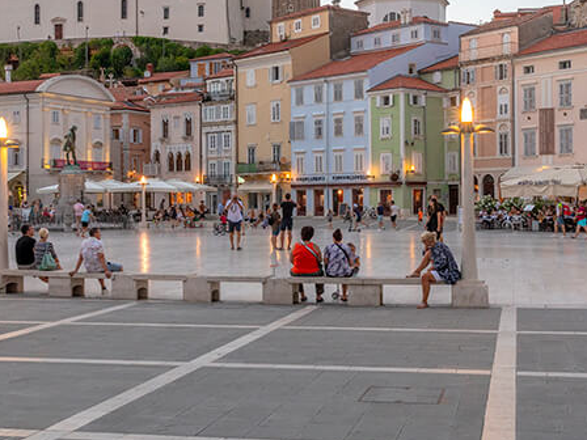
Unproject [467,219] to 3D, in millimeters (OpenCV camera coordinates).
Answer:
(2574, -15, 15029)

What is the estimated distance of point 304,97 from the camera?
6931 centimetres

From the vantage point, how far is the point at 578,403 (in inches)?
319

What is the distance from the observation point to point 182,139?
3130 inches

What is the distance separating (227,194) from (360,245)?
43.6m

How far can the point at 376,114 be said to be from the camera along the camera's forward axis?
212 feet

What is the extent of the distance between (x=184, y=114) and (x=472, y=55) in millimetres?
27004

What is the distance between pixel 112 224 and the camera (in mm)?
55351

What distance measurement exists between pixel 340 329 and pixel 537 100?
151 feet

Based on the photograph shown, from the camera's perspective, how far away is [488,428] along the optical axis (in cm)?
729

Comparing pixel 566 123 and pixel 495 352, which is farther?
pixel 566 123

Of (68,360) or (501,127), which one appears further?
(501,127)

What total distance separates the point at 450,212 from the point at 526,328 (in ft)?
175

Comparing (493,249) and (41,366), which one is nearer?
(41,366)

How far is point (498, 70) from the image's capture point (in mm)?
58690

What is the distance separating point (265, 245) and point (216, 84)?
44.7 m

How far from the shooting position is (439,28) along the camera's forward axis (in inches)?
2676

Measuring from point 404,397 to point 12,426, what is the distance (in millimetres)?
3122

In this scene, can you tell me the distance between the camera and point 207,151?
77376mm

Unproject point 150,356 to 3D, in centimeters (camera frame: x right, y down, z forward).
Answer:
(-150, 143, 1068)

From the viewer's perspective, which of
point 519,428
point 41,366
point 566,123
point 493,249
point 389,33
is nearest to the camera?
point 519,428

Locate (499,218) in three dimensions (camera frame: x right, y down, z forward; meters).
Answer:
(9.33, -0.10, 45.81)

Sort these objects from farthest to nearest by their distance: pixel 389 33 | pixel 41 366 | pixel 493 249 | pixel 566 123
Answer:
1. pixel 389 33
2. pixel 566 123
3. pixel 493 249
4. pixel 41 366
